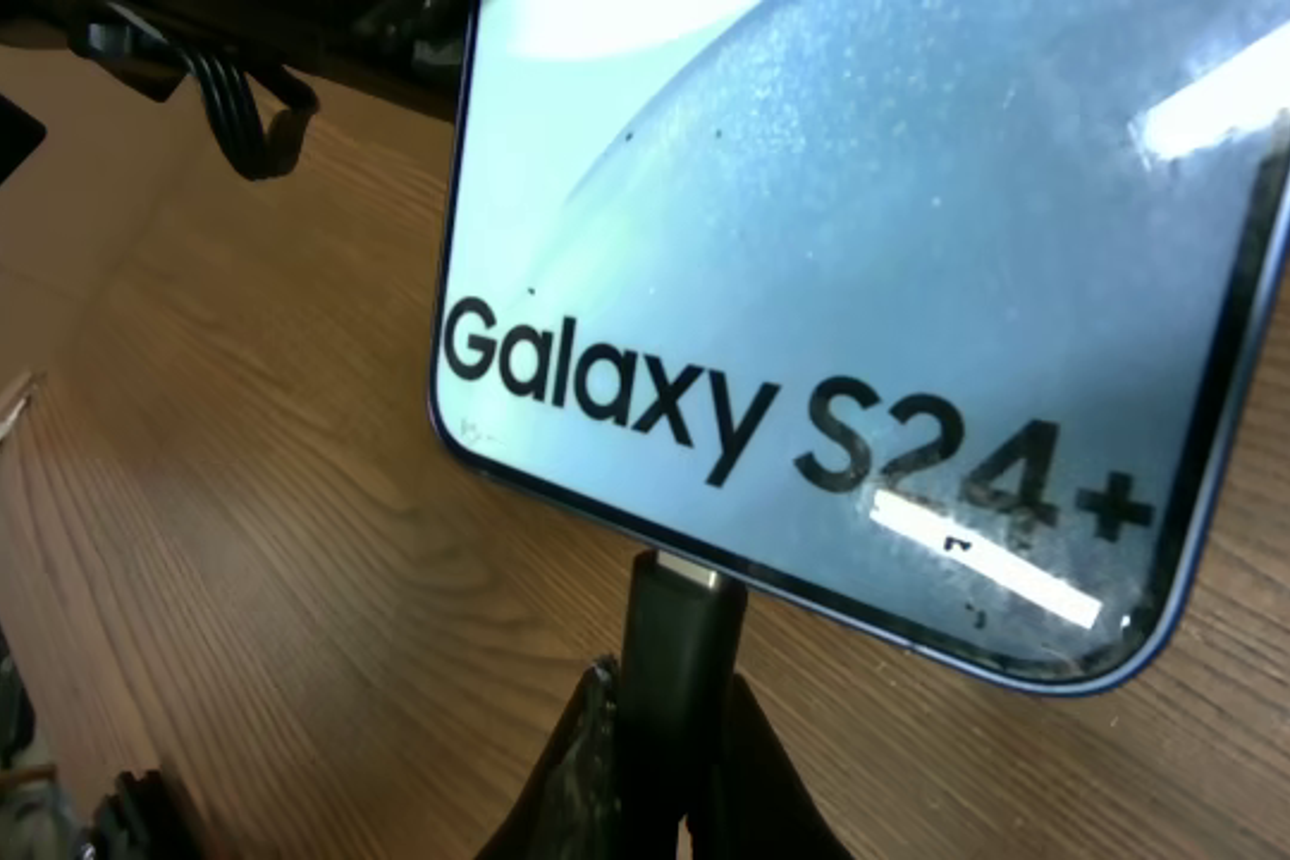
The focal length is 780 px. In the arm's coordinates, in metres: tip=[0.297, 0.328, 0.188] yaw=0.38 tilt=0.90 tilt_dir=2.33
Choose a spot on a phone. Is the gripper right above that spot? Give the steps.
Phone: at (865, 242)
Spot straight below the gripper: (689, 711)
Gap right in the image ≈ 0.034 m
Gap up in the image ≈ 0.033 m
Image right, in the arm's axes = (cos(yaw), sin(yaw)) = (cos(0.38), sin(0.38)) = (0.929, 0.371)
Image up, in the arm's axes = (-sin(yaw), cos(yaw)) = (-0.371, 0.929)
Move = gap right · image right + gap up · image up = 0.034 · (0.929, 0.371) + 0.033 · (-0.371, 0.929) = (0.019, 0.043) m
Target = tip + move = (0.297, 0.328) + (0.019, 0.043) = (0.316, 0.371) m
Length of the move = √(0.019² + 0.043²) = 0.047 m
Lined up (within 0.02 m)? 0.047 ≥ 0.02, so no
